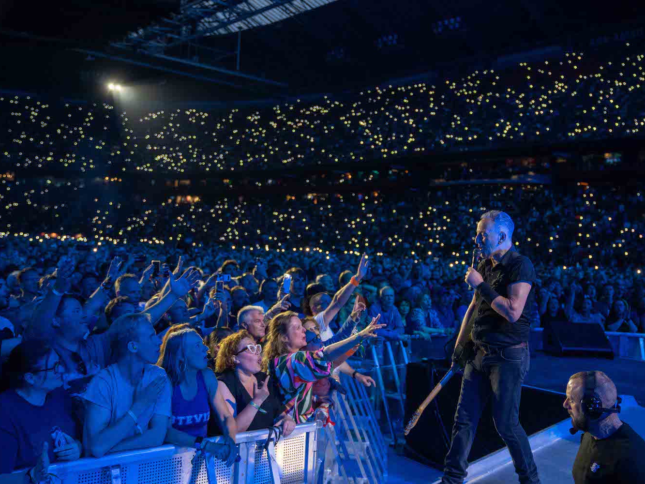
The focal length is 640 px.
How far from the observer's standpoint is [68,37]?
22489 millimetres

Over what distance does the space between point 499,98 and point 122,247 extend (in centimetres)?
1444

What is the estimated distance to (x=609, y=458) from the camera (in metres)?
2.85

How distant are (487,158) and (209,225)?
49.2 feet

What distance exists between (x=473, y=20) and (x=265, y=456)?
22.6 meters

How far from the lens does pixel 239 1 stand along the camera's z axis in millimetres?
20002

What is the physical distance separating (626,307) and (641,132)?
1182 cm

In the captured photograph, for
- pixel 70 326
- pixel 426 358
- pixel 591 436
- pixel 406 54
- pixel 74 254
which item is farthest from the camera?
pixel 406 54

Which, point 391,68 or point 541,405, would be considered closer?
point 541,405

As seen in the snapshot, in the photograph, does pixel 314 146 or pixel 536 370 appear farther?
pixel 314 146

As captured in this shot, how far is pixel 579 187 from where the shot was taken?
22.1 metres

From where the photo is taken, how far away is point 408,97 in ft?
90.2

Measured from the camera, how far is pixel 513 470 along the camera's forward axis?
4213 millimetres

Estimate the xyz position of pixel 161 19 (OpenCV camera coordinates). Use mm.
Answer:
(-4679, -6460, 18743)

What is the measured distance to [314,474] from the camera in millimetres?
3820

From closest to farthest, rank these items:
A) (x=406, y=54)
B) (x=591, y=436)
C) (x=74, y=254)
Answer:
(x=591, y=436) < (x=74, y=254) < (x=406, y=54)

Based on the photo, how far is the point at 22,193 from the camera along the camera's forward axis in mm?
33185

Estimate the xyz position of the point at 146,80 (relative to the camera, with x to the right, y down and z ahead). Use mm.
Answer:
(-8765, -8034, 32130)

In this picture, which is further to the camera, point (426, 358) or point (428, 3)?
point (428, 3)

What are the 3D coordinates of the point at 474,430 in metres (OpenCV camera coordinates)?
(0.88, 1.09, 3.71)

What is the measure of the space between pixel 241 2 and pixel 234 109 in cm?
1624

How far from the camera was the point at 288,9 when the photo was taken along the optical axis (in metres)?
25.7

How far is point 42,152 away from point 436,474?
1275 inches
